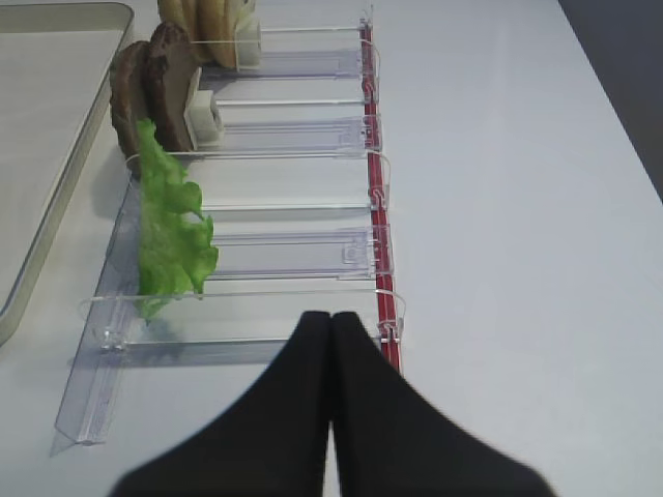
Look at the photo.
Operator: Between point x=604, y=241 and point x=496, y=438, which is at greater depth?
[a] point x=496, y=438
[b] point x=604, y=241
Robot: [b] point x=604, y=241
Operator: Between point x=467, y=460 and point x=125, y=333, which is at greater depth?
[a] point x=467, y=460
[b] point x=125, y=333
Robot: [b] point x=125, y=333
Operator: Between point x=197, y=265 and point x=314, y=125, which is at greater depth?
[a] point x=314, y=125
[b] point x=197, y=265
Robot: [a] point x=314, y=125
Operator: How far away does point x=237, y=373 sit from the point where this was shot?
[a] 16cm
[b] 8cm
[c] 29cm
Robot: [c] 29cm
